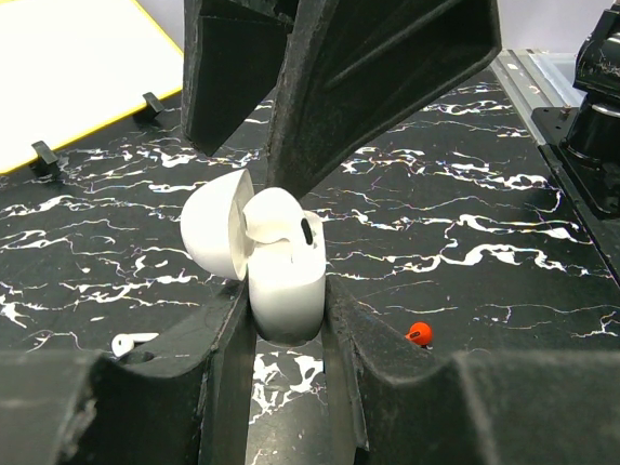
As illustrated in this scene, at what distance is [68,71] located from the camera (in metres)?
0.508

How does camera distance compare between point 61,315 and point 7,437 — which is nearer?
point 7,437

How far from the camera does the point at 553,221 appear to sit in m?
0.397

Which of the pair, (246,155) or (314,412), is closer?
(314,412)

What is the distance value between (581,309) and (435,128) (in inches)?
10.84

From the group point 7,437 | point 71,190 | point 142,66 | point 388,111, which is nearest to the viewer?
point 7,437

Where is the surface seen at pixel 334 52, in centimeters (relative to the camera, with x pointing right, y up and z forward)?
(0.6, 4.6, 10.9)

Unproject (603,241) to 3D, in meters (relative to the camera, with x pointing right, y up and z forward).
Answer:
(0.257, -0.008, 0.377)

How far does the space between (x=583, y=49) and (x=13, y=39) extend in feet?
2.037

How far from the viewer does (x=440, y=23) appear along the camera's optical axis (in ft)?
0.401

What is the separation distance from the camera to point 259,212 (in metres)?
0.119

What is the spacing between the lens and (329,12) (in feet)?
0.331

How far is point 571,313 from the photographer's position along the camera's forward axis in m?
0.324

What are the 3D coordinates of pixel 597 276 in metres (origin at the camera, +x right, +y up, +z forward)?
(0.233, -0.035, 0.349)

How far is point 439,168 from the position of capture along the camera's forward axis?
46.2 centimetres

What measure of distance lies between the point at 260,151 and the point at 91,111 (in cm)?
21.3

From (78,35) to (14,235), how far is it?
29.0cm

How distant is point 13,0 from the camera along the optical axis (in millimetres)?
513

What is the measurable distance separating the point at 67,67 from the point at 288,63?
523 millimetres

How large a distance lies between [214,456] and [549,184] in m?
0.454

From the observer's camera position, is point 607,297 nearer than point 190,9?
No

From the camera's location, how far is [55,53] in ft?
1.673

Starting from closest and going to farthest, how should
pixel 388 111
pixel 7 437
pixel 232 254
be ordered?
pixel 7 437 < pixel 232 254 < pixel 388 111
